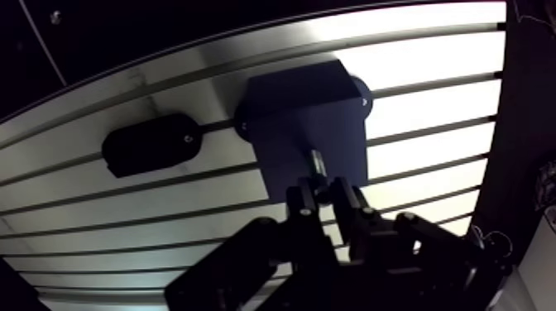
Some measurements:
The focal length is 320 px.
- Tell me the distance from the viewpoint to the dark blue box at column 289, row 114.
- 7.6 inches
